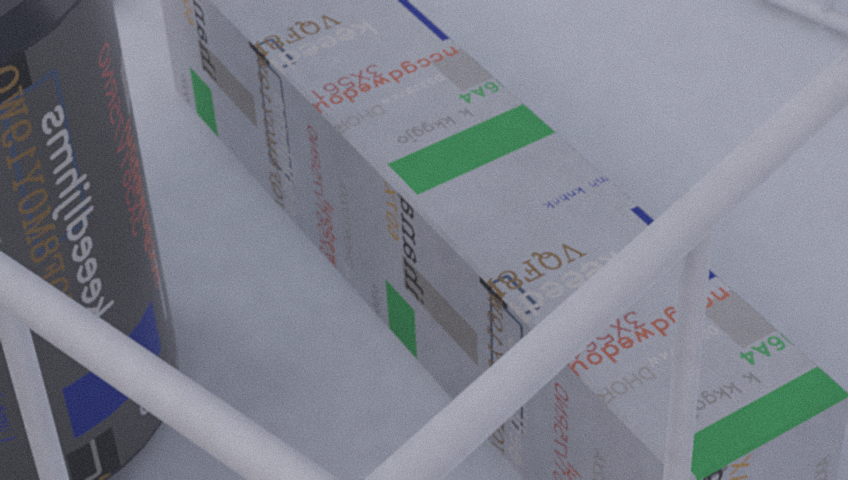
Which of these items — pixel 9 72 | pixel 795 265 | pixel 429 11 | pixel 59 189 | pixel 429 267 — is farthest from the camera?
pixel 429 11

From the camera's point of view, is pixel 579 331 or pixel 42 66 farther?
pixel 42 66

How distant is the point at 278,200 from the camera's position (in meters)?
0.414

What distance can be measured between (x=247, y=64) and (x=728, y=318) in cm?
12.8

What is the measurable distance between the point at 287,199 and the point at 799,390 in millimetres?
141

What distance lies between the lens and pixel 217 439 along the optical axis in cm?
17.1

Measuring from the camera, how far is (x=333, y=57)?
1.253 feet

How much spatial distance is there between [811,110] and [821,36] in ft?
0.857

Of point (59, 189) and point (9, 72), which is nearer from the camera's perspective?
point (9, 72)

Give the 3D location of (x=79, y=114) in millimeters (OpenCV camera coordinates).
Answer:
(-57, -21, 305)

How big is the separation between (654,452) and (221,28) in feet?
0.500

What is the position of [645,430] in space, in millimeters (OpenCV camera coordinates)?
(37, 32, 304)

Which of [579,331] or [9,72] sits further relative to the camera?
[9,72]

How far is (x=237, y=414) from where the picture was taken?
17.3 centimetres

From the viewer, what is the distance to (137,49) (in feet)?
1.515

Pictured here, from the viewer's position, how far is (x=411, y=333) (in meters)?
0.375

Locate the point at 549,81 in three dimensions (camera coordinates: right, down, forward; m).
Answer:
(0.030, -0.038, 0.446)

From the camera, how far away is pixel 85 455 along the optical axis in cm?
34.6

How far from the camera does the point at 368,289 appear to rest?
1.269 ft

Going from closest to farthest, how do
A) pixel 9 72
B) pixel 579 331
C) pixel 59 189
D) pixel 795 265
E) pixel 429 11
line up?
pixel 579 331 → pixel 9 72 → pixel 59 189 → pixel 795 265 → pixel 429 11

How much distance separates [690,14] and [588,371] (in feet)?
0.571

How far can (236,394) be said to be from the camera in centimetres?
37.5

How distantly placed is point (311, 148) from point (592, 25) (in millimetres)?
109
